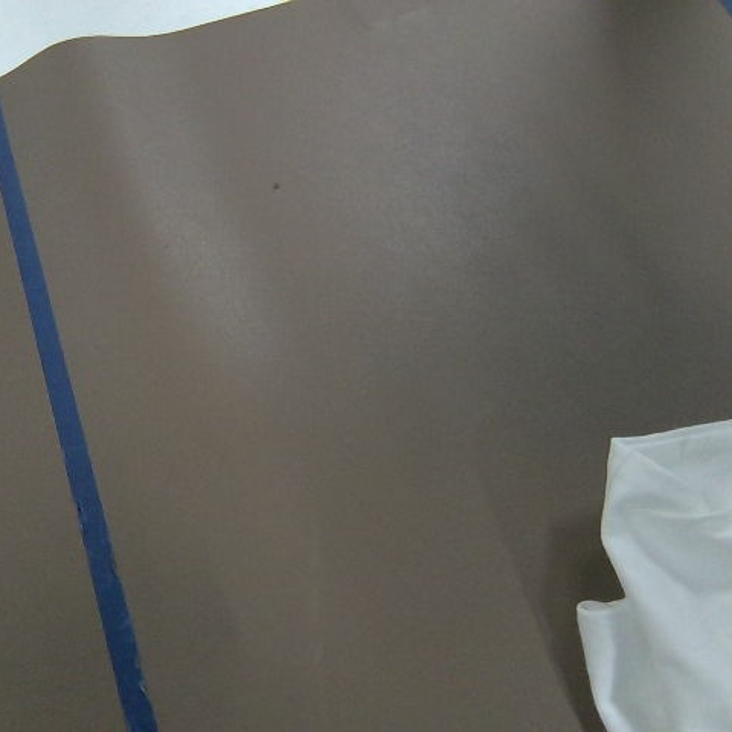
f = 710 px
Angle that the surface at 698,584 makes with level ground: 4°
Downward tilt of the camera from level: 66°
